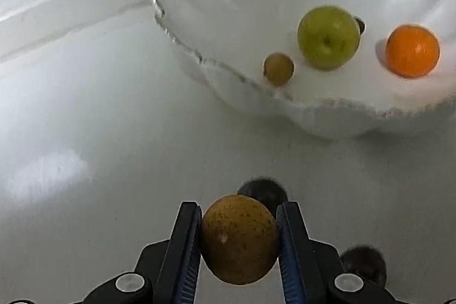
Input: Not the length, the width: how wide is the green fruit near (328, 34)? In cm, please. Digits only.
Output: 4.7
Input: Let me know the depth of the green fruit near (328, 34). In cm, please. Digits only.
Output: 26.0
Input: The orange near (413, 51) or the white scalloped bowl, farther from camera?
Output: white scalloped bowl
